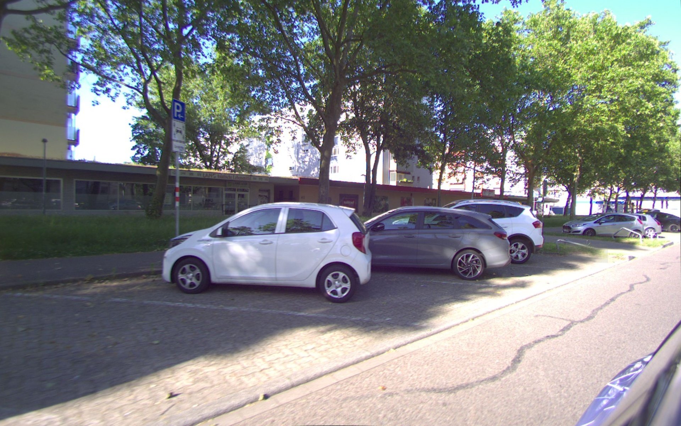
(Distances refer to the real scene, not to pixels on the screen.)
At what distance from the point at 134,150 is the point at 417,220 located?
58.8m

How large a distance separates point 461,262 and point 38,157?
78.5 feet

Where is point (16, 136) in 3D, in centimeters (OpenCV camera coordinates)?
(-2028, -440, 2232)

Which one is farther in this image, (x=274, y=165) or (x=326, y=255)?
(x=274, y=165)

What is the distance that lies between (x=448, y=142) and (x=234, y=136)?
86.7 feet

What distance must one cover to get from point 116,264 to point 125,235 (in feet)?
9.43

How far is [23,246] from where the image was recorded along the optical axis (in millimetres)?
7780

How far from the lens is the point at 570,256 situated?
11.2 m

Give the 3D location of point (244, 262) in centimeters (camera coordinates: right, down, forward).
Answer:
(-144, 81, 557)

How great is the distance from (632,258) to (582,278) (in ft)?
17.5

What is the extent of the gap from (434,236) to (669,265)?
7796 millimetres

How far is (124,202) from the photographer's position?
2477cm

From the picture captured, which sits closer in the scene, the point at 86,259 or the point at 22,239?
the point at 86,259

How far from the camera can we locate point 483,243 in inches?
292

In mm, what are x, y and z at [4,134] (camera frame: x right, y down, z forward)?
(-20670, -4491, 21961)

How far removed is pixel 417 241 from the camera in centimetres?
755

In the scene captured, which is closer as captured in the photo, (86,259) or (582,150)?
(86,259)

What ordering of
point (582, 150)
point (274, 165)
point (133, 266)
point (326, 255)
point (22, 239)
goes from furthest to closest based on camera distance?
point (274, 165), point (582, 150), point (22, 239), point (133, 266), point (326, 255)

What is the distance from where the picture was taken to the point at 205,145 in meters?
45.0

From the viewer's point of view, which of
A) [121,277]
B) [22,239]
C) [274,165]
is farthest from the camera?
[274,165]

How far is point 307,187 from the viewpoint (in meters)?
35.6

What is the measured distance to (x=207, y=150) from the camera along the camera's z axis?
4746cm

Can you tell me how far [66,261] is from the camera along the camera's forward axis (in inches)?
285
